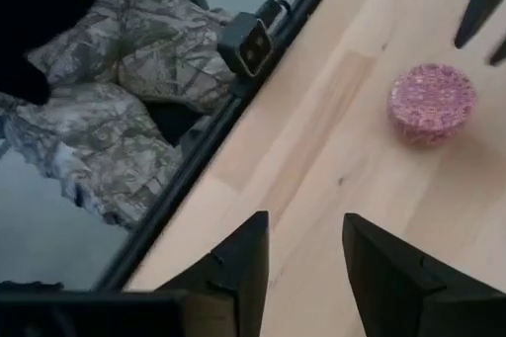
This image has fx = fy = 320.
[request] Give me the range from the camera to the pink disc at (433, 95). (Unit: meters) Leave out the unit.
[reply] 0.259
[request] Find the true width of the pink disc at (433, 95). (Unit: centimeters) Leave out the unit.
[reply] 6.6
